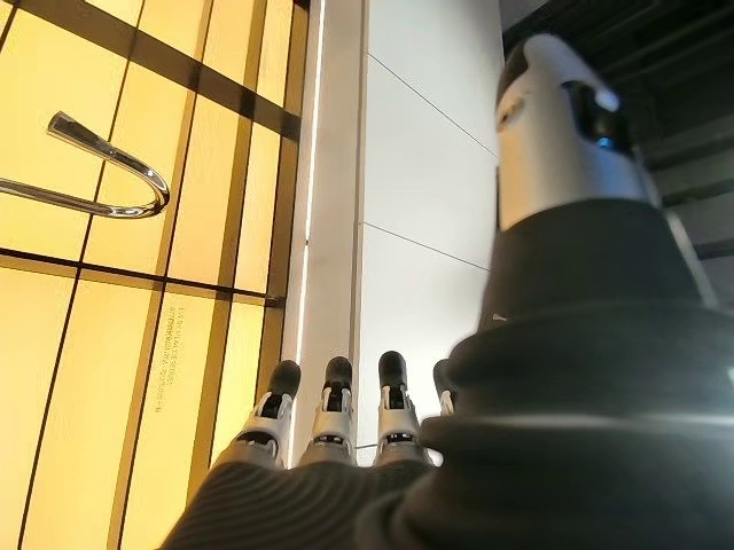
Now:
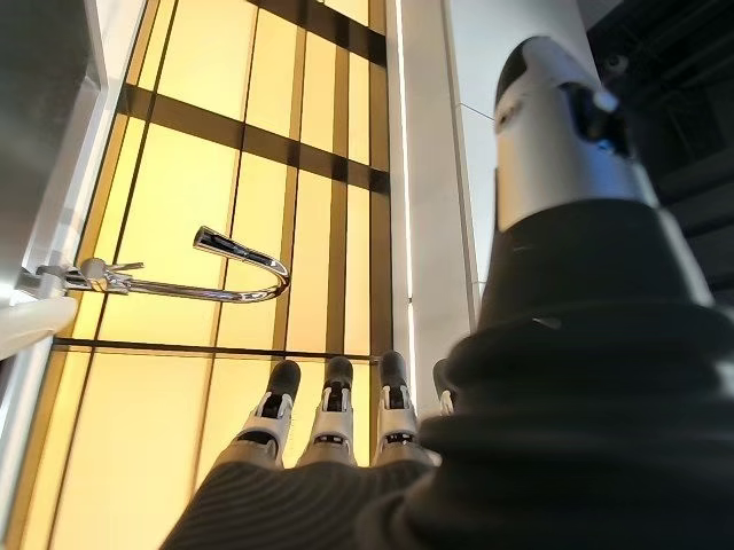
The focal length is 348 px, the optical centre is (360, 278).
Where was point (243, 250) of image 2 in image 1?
[108, 148]
